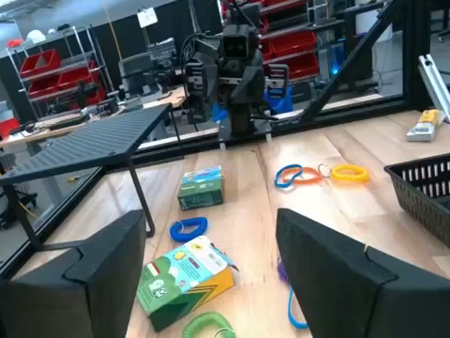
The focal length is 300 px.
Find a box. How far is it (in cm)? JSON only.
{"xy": [187, 276], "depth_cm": 31.7}
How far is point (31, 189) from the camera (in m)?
3.00
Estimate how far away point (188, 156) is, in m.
0.74
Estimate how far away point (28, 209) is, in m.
2.81
